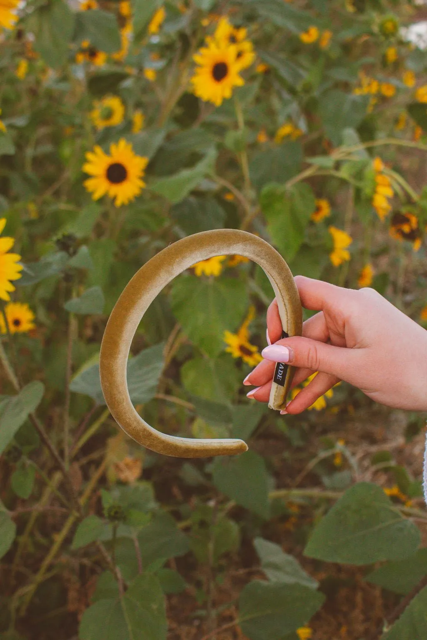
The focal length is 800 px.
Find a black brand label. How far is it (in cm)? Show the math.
Position in the image: (280, 368)
Endpoints: (280, 386), (285, 331)
Apparent size = sqrt((285 - 280)**2 + (386 - 331)**2) = 55 px
True size ~ 4.5 cm
Distance = focal length * true size / apparent size = 800 * 4.5 / 55 = 65.5 cm
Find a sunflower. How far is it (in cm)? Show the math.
Position in the image: (115, 172)
Endpoints: (82, 166), (141, 176)
Apparent size = sqrt((141 - 82)**2 + (176 - 166)**2) = 60 px
True size ~ 7.1 cm
Distance = focal length * true size / apparent size = 800 * 7.1 / 60 = 94.7 cm
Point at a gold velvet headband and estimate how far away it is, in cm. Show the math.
Position in the image: (143, 300)
Endpoints: (126, 433), (249, 233)
Apparent size = sqrt((249 - 126)**2 + (433 - 233)**2) = 235 px
True size ~ 15.1 cm
Distance = focal length * true size / apparent size = 800 * 15.1 / 235 = 51.4 cm
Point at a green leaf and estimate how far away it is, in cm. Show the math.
Position in the image: (363, 530)
Endpoints: (309, 539), (414, 525)
Apparent size = sqrt((414 - 309)**2 + (539 - 525)**2) = 106 px
True size ~ 9.9 cm
Distance = focal length * true size / apparent size = 800 * 9.9 / 106 = 74.7 cm
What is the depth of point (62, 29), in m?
0.920
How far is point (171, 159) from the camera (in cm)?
98.6
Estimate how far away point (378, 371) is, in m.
0.638
